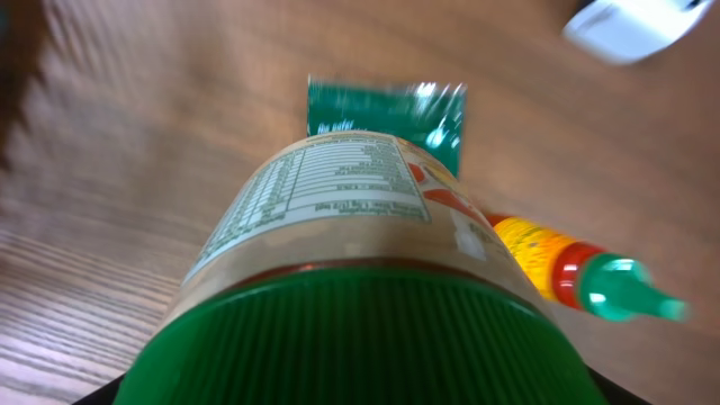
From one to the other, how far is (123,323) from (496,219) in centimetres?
34.6

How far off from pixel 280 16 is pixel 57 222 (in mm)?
250

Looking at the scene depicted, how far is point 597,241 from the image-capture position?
0.394 meters

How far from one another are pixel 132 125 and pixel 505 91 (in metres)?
0.340

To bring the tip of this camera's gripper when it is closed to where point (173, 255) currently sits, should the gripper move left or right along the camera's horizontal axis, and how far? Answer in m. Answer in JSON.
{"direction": "left", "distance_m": 0.160}

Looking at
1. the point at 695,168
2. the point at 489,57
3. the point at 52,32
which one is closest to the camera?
the point at 52,32

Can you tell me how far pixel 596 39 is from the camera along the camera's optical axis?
1.163 ft

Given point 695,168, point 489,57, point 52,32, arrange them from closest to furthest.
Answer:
point 52,32 < point 489,57 < point 695,168

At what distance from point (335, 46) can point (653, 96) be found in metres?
0.350

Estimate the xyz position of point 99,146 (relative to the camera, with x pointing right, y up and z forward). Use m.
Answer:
(-0.213, 0.046, 0.293)

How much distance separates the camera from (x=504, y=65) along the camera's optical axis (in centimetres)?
35.9

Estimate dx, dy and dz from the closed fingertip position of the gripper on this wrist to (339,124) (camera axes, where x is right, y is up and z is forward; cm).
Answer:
(-1.8, 10.1, 21.9)

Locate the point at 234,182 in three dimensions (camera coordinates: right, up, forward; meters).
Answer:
(-0.110, 0.018, 0.316)

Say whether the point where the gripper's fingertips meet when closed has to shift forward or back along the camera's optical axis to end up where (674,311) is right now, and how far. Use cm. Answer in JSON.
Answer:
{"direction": "forward", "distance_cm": 9.8}

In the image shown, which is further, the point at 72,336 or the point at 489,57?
the point at 489,57

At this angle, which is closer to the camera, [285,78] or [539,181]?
[285,78]

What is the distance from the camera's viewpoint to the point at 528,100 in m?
0.366

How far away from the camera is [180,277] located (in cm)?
31.3

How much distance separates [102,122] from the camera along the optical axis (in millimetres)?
293

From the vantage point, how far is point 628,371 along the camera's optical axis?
0.415 m

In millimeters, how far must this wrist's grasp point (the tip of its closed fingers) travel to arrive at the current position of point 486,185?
301

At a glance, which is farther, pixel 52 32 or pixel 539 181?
pixel 539 181

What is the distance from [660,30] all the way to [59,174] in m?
0.529

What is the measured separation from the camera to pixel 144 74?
0.971ft

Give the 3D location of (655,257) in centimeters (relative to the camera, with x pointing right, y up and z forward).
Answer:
(33.4, -6.1, 41.1)

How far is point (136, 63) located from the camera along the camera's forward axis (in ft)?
0.965

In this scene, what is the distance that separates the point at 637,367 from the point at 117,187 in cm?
57.1
